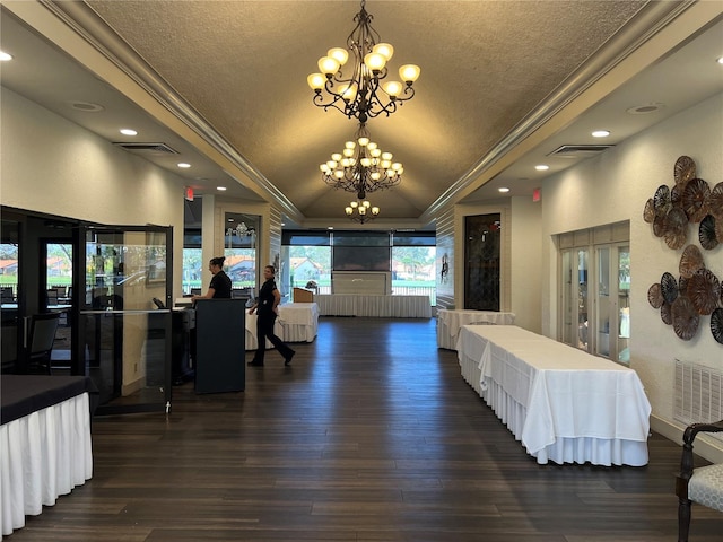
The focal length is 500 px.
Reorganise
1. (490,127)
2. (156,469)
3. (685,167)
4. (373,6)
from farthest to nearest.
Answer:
(490,127) > (373,6) > (685,167) > (156,469)

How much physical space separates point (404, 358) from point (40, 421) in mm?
6293

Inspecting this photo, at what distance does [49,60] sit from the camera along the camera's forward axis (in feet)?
11.4

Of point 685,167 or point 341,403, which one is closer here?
point 685,167

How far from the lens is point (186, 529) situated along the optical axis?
9.29 feet

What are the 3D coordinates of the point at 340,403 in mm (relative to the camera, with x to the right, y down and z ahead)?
(-234, 1484, 5566)

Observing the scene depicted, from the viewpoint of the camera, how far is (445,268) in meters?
12.6

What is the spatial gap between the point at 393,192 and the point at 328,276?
14.6ft

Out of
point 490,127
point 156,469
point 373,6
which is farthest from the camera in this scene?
point 490,127

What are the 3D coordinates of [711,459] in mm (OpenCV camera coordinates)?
(2786, 1499, 3967)

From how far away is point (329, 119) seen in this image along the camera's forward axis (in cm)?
897

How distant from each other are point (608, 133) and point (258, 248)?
301 inches

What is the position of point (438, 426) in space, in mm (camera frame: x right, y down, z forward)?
(744, 1493, 4785)

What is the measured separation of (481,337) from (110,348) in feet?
13.6

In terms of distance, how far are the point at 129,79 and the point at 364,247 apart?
13.7 metres

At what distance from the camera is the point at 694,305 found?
167 inches

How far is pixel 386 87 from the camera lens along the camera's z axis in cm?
521

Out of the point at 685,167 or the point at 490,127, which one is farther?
the point at 490,127

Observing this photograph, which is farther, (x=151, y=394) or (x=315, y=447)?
(x=151, y=394)

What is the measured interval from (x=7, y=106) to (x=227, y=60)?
84.6 inches

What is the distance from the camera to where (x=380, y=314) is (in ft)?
54.9

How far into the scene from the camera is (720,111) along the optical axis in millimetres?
3982

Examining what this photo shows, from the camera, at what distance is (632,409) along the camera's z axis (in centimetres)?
371
